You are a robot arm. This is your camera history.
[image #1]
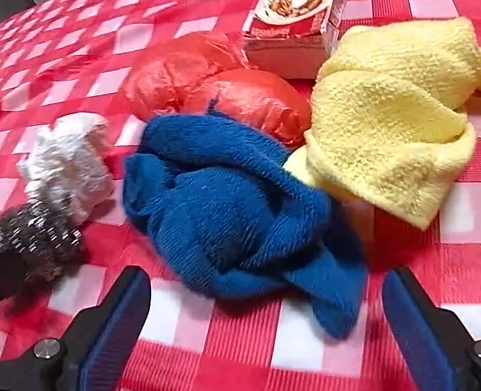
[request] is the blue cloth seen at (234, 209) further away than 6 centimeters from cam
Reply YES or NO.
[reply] YES
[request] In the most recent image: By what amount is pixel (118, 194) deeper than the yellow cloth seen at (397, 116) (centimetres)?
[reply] 7.9 centimeters
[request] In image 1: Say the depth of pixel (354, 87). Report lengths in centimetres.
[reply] 13.3 centimeters
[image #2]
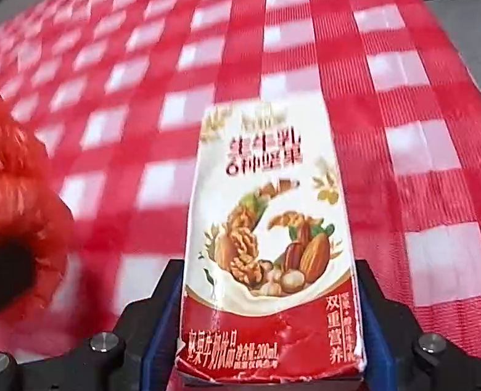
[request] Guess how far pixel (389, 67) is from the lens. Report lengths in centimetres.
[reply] 18.9 centimeters
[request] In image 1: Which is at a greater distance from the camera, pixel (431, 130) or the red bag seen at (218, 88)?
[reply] the red bag seen at (218, 88)
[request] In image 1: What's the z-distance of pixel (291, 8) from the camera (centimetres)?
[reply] 21.2 centimeters
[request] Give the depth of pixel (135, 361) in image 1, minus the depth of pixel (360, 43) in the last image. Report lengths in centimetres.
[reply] -5.4 centimeters
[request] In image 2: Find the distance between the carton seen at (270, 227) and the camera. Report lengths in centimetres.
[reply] 11.1 centimeters
